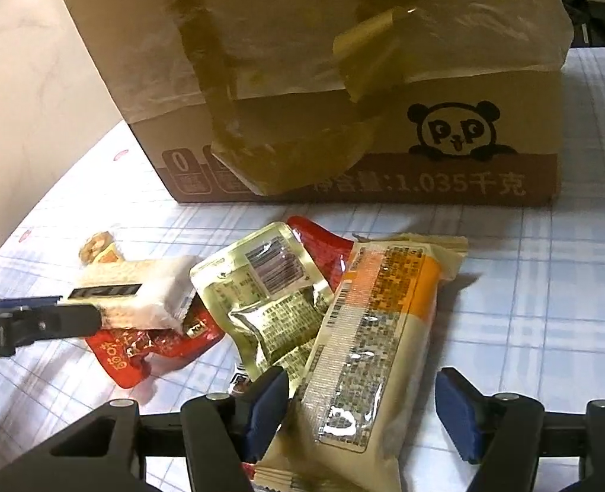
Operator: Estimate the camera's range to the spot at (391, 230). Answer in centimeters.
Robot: 24.4 cm
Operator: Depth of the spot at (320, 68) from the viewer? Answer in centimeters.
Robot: 20.7 cm
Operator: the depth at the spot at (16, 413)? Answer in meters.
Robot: 0.250 m
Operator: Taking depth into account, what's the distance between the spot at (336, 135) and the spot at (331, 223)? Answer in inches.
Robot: 2.7 in
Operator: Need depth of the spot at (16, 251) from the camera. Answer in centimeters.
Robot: 46.0 cm
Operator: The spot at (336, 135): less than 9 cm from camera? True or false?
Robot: false
